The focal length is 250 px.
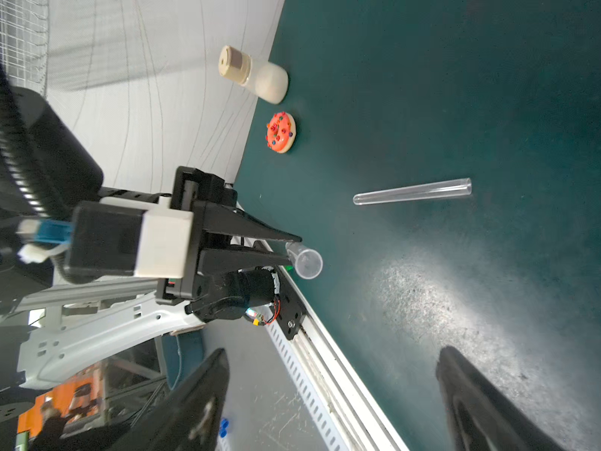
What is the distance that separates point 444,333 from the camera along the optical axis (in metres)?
0.253

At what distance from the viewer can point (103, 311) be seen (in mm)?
384

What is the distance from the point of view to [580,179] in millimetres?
173

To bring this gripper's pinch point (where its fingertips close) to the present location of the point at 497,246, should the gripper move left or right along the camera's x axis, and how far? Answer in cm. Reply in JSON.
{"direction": "right", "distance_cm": 17.3}

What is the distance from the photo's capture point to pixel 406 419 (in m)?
0.284

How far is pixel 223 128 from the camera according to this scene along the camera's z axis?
2.013ft

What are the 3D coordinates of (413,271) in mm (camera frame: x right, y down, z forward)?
(133, 49, 282)

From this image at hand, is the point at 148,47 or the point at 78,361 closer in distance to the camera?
the point at 78,361

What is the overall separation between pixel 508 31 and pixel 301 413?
550 millimetres

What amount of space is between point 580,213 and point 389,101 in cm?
22.7

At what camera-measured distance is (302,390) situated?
0.433 metres

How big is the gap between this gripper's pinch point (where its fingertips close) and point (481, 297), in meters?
0.210

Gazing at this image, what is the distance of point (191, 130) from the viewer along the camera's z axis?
0.586m

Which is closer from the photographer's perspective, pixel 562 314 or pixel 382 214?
pixel 562 314

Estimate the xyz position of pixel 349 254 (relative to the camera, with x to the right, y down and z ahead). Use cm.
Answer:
(7.3, 3.9, 36.0)

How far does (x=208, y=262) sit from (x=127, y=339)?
10.71 inches

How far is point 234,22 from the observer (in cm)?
50.5

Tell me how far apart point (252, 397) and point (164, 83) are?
2.021 ft

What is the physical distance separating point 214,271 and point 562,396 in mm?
290

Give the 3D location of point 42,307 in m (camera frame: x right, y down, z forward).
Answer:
(-0.317, 0.095, 0.360)

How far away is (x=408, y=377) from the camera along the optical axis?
28.4cm

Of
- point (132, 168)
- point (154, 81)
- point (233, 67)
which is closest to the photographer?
point (233, 67)

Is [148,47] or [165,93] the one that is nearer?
[148,47]

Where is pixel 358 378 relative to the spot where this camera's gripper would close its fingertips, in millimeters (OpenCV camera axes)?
(68, 144, 244)

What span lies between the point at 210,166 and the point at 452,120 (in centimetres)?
55.2

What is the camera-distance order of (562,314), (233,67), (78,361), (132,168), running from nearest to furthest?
(562,314), (78,361), (233,67), (132,168)

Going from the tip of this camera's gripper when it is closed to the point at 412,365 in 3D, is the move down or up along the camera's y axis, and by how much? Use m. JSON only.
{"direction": "down", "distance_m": 0.102}
